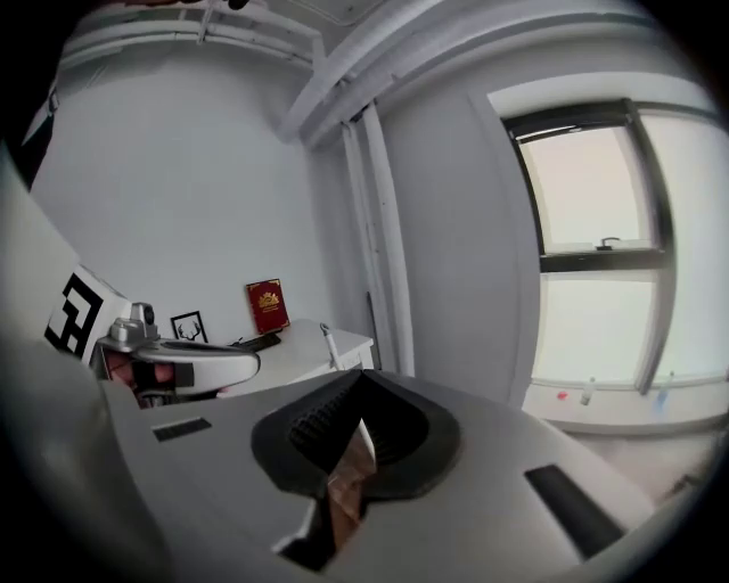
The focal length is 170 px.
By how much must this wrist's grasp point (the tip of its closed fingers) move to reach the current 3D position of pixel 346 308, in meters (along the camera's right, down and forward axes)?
(-0.129, 0.090, 1.145)

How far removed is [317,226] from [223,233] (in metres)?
0.574

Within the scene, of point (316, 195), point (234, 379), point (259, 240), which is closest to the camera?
point (234, 379)

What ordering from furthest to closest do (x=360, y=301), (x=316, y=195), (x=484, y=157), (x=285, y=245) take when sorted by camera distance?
1. (x=360, y=301)
2. (x=316, y=195)
3. (x=285, y=245)
4. (x=484, y=157)

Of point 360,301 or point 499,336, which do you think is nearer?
point 499,336

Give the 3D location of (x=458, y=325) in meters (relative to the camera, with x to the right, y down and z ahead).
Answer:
(0.531, 0.209, 0.901)

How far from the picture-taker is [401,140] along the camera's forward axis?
2.828 ft

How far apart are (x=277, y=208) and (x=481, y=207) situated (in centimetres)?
111.1

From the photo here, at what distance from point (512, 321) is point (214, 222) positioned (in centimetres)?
158.0

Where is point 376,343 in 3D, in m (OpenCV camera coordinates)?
(0.093, 0.457, 1.394)

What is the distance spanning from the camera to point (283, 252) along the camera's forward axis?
0.952 metres

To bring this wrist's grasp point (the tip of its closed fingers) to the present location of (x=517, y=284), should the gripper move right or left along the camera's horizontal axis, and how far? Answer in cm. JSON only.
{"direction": "right", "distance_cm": 70.2}

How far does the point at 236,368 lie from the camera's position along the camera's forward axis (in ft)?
0.396

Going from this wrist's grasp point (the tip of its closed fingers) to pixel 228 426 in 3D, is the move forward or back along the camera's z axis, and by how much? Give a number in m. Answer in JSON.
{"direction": "back", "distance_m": 0.062}

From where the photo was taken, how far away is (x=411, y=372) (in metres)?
0.932

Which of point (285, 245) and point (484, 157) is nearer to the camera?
point (484, 157)

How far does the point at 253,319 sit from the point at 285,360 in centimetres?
48.2

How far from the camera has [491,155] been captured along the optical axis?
566 millimetres

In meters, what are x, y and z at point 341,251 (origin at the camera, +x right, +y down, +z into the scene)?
(-0.176, -0.273, 1.228)

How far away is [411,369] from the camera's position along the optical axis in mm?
932

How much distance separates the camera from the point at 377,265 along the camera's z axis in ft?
3.104

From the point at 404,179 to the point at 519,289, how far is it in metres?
0.870

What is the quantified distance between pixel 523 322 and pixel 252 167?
1.683 m

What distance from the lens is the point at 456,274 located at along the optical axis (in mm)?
856

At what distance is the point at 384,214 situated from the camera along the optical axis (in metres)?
0.827

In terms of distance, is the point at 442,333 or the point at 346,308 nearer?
the point at 442,333

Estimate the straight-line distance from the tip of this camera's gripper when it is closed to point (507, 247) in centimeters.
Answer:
87.4
